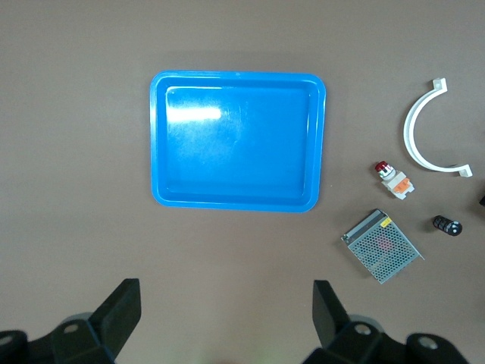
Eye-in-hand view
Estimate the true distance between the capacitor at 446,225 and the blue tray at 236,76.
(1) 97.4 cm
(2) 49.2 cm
(2) 49.2 cm
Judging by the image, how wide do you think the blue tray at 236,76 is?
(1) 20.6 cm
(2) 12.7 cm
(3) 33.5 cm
(3) 33.5 cm
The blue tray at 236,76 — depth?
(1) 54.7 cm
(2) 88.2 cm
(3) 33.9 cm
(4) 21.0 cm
(1) 54.7 cm
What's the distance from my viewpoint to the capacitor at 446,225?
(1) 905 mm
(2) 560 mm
(2) 560 mm
